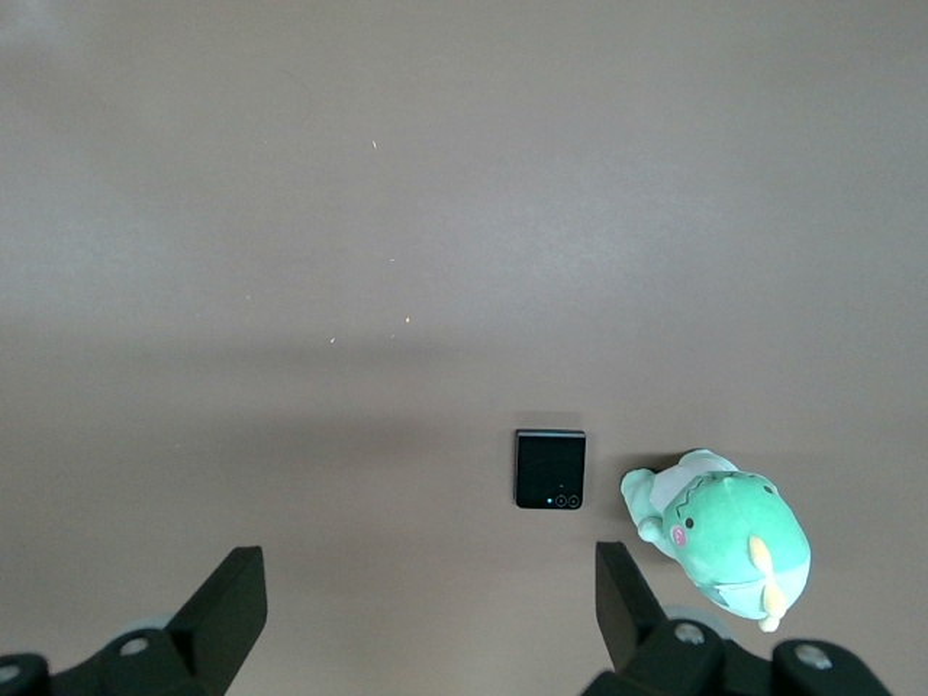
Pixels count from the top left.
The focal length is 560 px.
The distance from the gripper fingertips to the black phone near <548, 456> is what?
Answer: ~43.0 cm
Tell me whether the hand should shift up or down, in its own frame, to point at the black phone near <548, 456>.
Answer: down
